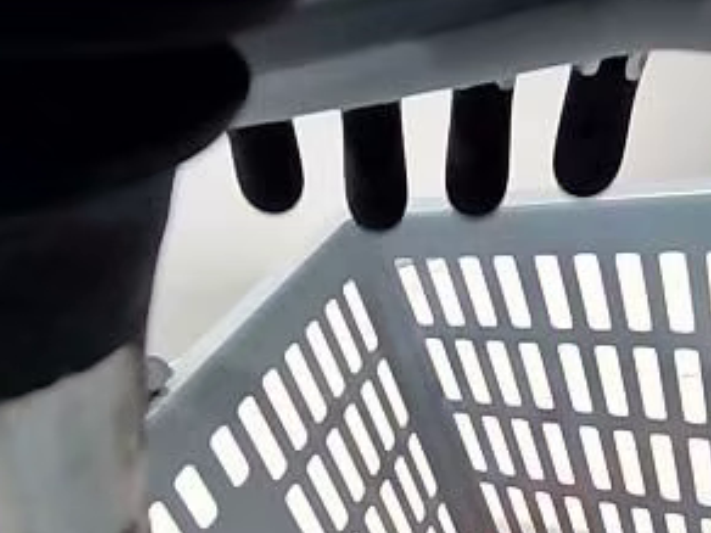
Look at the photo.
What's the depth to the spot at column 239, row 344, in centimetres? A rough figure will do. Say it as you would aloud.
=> twenty-six centimetres
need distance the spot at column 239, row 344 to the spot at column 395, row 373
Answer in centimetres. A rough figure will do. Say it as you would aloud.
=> nine centimetres
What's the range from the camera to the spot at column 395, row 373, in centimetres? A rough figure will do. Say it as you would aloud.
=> thirty-three centimetres
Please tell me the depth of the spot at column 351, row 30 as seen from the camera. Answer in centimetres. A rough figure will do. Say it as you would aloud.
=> nine centimetres
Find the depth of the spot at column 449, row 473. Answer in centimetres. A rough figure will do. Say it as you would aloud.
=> thirty-six centimetres
